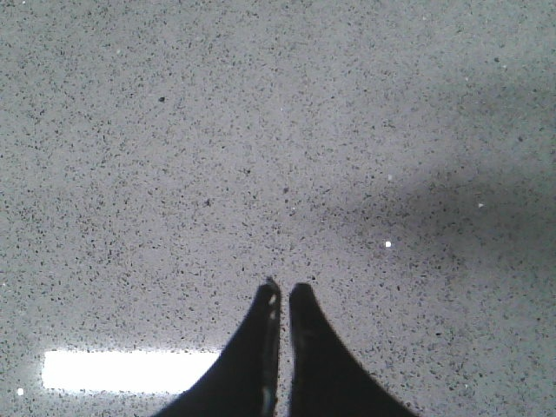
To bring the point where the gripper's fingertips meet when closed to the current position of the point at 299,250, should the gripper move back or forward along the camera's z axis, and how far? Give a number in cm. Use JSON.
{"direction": "forward", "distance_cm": 19.2}

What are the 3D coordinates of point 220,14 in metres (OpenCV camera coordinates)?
(-0.049, -0.149, 0.345)

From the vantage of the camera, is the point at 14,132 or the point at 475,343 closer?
the point at 475,343

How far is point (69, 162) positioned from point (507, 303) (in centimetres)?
34.0

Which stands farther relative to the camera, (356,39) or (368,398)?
(356,39)

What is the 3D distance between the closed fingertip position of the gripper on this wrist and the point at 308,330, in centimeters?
2.9

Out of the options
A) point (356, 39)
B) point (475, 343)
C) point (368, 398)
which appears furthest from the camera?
point (356, 39)

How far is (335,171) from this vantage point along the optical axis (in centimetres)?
31.6

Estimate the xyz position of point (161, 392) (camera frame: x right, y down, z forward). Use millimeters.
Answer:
(-86, 137, 306)

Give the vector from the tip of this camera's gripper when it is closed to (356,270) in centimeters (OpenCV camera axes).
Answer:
(5.3, 1.9, 18.6)

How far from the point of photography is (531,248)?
29.2 cm

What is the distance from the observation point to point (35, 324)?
12.76 inches

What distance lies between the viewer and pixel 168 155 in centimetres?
33.2

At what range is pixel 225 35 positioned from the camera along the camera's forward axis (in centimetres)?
34.2

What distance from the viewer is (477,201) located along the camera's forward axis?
0.301m

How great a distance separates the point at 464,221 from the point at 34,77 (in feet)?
1.171

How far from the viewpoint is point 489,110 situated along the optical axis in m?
0.309

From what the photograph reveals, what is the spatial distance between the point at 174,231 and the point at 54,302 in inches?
4.16

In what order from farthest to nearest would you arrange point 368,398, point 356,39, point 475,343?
1. point 356,39
2. point 475,343
3. point 368,398

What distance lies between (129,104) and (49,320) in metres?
0.176

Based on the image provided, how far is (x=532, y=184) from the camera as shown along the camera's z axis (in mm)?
298

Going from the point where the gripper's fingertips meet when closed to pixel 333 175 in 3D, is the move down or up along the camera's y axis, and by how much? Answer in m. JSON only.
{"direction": "up", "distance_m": 0.050}

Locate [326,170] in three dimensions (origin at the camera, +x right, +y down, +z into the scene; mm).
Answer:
(34, -21, 316)

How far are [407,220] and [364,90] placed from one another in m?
0.102

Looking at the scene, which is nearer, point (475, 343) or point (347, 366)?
point (347, 366)

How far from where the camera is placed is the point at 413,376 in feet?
0.948

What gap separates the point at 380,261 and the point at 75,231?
9.16 inches
